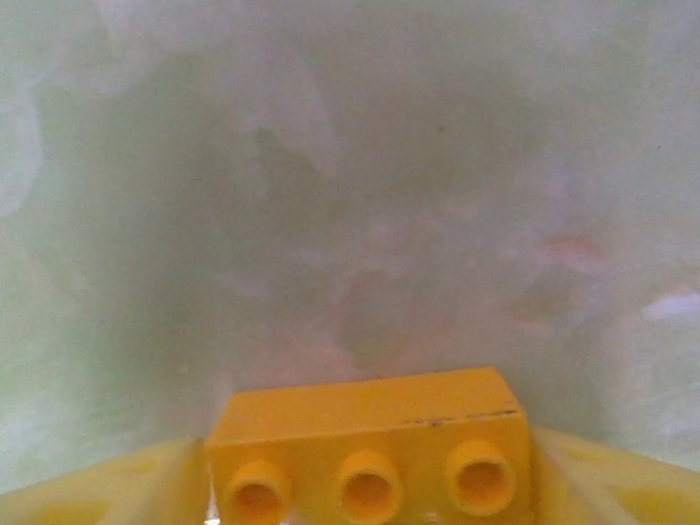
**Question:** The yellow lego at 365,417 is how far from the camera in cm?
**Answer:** 8.3 centimeters

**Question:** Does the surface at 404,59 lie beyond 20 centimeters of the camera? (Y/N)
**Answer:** N

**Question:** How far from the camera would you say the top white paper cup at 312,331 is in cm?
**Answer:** I'd need a view that shows the top white paper cup, and this one doesn't.

